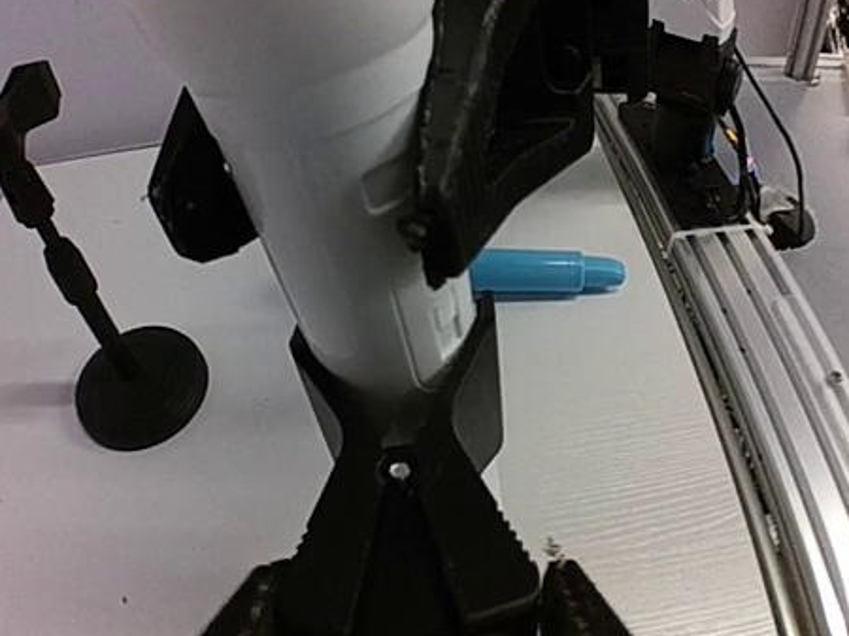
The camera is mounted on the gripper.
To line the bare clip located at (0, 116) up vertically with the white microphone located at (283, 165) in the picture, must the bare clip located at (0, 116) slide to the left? No
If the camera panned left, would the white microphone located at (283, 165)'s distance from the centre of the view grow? No
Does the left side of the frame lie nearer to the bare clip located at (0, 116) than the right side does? Yes
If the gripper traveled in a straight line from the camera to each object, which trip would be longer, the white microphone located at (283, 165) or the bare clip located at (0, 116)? The bare clip
